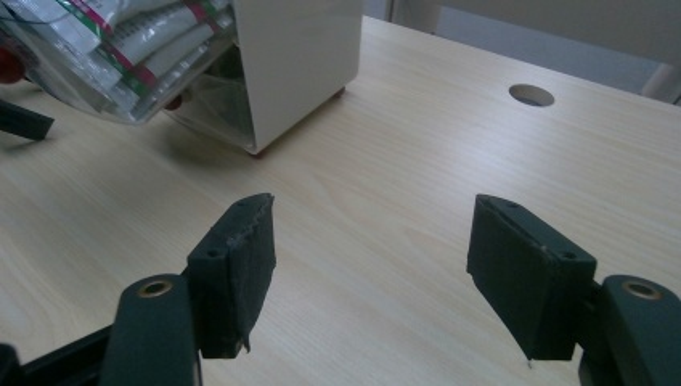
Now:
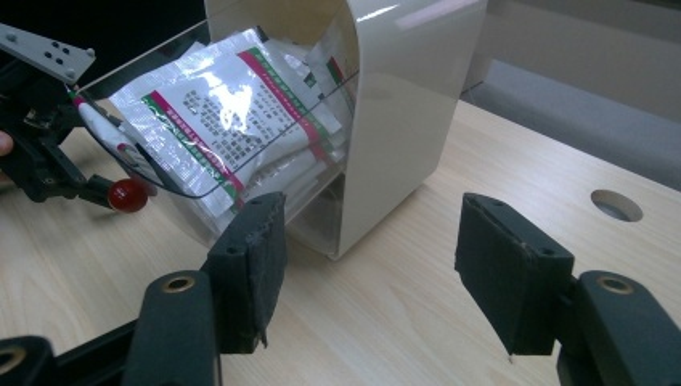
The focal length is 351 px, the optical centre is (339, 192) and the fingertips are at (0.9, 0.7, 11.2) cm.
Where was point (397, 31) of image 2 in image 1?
out of view
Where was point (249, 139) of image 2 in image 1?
out of view
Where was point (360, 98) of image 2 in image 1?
out of view
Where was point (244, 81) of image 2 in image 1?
out of view
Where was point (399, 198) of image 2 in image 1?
[318, 98]
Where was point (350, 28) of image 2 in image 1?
out of view
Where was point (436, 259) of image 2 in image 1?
[371, 155]
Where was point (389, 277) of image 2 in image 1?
[314, 168]
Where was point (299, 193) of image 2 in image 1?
[185, 60]
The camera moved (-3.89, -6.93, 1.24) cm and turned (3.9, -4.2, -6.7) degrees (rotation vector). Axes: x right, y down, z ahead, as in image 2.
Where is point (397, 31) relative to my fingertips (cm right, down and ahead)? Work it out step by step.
Same point in image 1: out of view, so can't triangulate
Depth ≈ 17.5 cm
Right of the camera = (x - centre x) · depth / focal length = (397 - 339) · 17.5 / 351 = 2.9 cm
Down from the camera = (y - centre y) · depth / focal length = (31 - 192) · 17.5 / 351 = -8.0 cm
Offset = (right, down, depth) - fingertips = (2.9, -8.0, 17.5) - (0.9, 0.7, 11.2) = (2.0, -8.7, 6.3) cm
Between the fingers? no
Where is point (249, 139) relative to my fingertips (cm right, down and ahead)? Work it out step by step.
Same point in image 1: out of view, so can't triangulate
Depth ≈ 15.2 cm
Right of the camera = (x - centre x) · depth / focal length = (249 - 339) · 15.2 / 351 = -3.9 cm
Down from the camera = (y - centre y) · depth / focal length = (139 - 192) · 15.2 / 351 = -2.3 cm
Offset = (right, down, depth) - fingertips = (-3.9, -2.3, 15.2) - (0.9, 0.7, 11.2) = (-4.8, -3.0, 4.0) cm
Between the fingers? no
